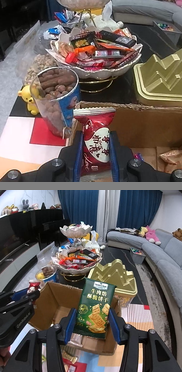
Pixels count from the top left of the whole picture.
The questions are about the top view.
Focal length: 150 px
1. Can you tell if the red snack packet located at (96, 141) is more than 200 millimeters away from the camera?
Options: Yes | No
No
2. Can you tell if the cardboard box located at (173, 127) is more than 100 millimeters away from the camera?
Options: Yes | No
Yes
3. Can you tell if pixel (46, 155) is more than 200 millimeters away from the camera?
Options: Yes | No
Yes
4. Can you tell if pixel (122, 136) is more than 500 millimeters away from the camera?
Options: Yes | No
No
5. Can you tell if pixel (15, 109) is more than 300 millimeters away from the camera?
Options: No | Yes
Yes
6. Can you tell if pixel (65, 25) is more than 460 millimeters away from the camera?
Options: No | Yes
Yes
